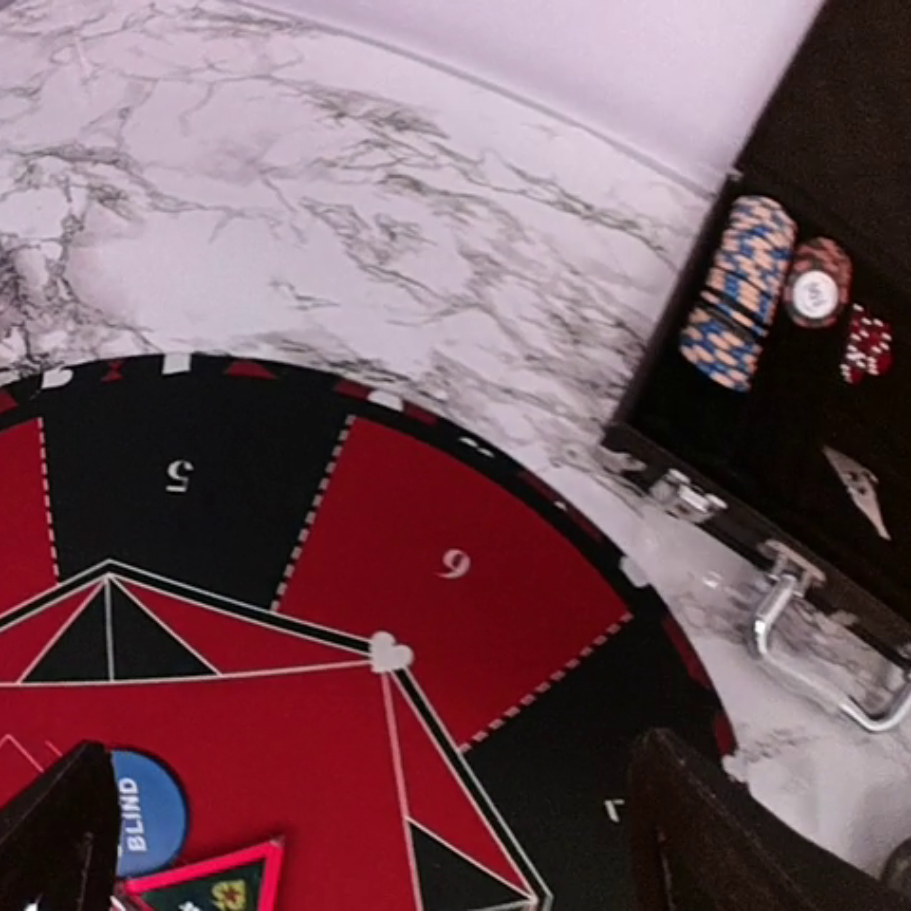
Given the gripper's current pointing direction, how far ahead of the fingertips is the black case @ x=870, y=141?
0.231 m.
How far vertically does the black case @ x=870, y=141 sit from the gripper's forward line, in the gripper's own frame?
I'd say 0.126 m up.
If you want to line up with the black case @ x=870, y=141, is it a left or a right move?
Right, no doubt.
